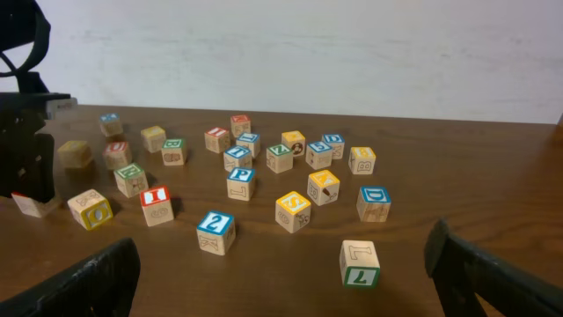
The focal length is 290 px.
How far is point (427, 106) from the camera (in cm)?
58.5
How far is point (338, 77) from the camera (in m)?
0.57
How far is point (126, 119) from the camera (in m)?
0.58
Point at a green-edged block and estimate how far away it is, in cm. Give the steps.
Location: (362, 276)
Edge pixels: (345, 276), (377, 278)
Size in pixels = √((377 − 345)² + (278 − 276)²) = 32 px
Physical size ≈ 2.9 cm
Distance = focal length × physical size ÷ size in pixels = 290 × 2.9 ÷ 32 = 26.3 cm
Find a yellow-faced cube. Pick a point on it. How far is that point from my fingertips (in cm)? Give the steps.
Where the fingertips would meet: at (278, 262), depth ≈ 9.5 cm
Yellow-faced cube: at (292, 205), depth ≈ 31.2 cm
Forward = object depth − fingertip depth = 31.2 − 9.5 = 21.7 cm
Right of the fingertips ≈ 1.5 cm
Down from the fingertips ≈ 1.8 cm
Total distance = √(forward² + right² + down²) = √(21.7² + 1.5² + 1.8²) = 21.8 cm
